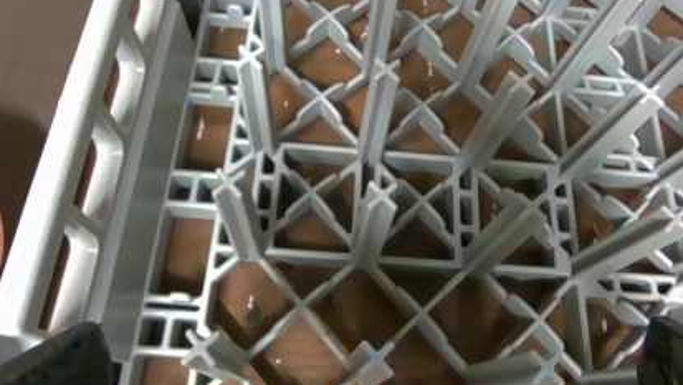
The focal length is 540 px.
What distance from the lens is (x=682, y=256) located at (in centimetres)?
26.0

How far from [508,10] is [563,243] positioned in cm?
11.6

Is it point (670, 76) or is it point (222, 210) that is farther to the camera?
point (670, 76)

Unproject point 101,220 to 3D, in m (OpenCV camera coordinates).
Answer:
(-0.088, 0.010, 0.201)

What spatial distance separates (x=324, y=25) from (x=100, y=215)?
0.159 meters

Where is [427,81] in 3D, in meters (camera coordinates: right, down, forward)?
(0.049, -0.063, 0.302)

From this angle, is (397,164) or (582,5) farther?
(582,5)

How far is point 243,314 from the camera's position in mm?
257

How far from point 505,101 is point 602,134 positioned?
0.191 ft

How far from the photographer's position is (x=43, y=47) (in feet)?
0.996

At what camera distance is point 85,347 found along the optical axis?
9.1cm

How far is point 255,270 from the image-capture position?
26.3 cm

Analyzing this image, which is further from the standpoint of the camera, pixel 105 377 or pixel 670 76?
pixel 670 76

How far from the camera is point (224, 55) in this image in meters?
0.299

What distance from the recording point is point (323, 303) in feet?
0.846

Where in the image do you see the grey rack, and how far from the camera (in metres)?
(386,124), 0.230 metres

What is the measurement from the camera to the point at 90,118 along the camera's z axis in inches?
7.26

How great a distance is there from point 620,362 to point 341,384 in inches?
5.18
